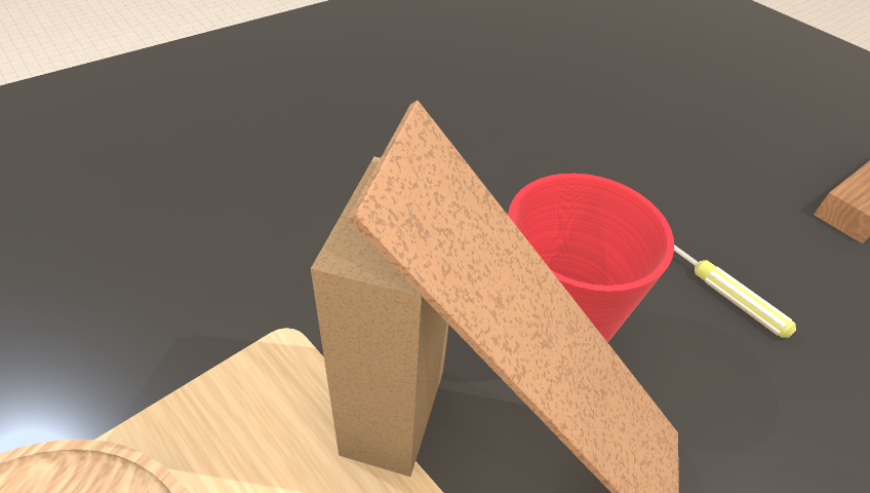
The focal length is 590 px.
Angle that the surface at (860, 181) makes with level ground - 0 degrees
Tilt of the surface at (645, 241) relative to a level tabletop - 82 degrees
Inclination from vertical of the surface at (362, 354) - 0 degrees
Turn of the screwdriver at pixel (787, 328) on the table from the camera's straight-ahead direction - 41 degrees
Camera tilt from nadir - 43 degrees
